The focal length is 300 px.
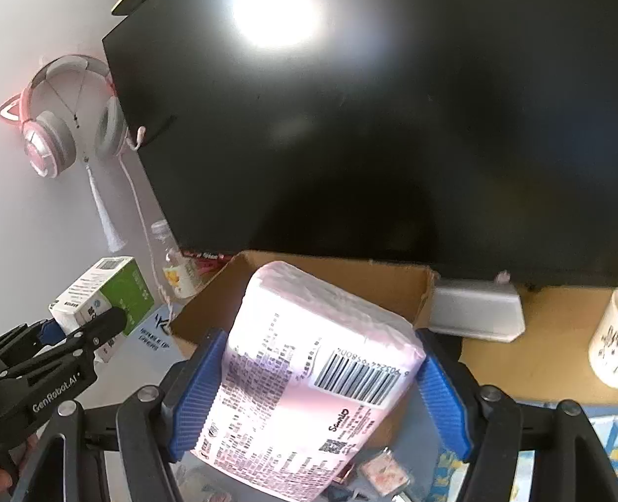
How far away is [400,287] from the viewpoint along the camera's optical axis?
0.986ft

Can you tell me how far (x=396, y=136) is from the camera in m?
0.230

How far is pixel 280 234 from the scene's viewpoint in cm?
34.6

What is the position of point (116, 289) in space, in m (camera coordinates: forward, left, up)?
(0.191, 0.143, -0.028)

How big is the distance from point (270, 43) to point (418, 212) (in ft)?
0.662

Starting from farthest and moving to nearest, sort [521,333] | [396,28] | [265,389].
[521,333] → [396,28] → [265,389]

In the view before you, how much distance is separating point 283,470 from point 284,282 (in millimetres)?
81

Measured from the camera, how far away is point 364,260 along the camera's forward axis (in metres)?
0.322

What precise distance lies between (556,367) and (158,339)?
54.7 cm

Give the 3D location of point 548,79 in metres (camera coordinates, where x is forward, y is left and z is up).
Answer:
(0.146, -0.176, 0.129)

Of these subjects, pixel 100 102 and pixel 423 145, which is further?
pixel 100 102

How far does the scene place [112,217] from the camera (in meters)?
0.423

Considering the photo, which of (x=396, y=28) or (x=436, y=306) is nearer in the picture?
(x=396, y=28)

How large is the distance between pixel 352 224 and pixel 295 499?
24.6cm

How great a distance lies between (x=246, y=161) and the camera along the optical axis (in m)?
0.304

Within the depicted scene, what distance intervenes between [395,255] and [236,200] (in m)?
0.187

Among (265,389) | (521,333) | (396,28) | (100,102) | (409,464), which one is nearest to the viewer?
(265,389)

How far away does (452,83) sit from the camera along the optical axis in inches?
7.27

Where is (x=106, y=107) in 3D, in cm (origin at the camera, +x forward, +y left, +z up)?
(36.4, 32.3, 22.8)

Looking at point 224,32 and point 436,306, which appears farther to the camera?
point 436,306

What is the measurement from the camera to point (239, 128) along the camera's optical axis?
0.926 ft

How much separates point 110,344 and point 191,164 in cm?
23.1

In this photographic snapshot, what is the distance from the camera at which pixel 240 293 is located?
0.381 meters
